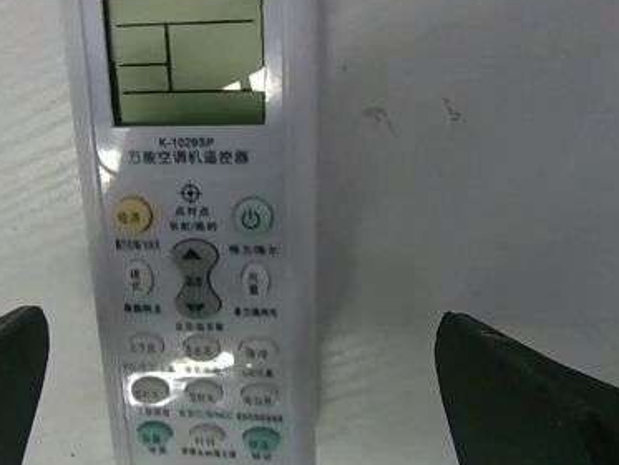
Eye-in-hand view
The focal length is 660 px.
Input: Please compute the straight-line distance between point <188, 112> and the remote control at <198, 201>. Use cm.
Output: around 1.8 cm
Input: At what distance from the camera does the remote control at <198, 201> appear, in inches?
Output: around 5.3 in
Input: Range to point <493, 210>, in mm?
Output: around 152 mm
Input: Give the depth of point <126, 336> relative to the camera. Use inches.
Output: around 5.7 in
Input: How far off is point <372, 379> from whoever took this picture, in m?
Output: around 0.167 m
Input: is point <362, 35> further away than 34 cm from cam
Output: nope
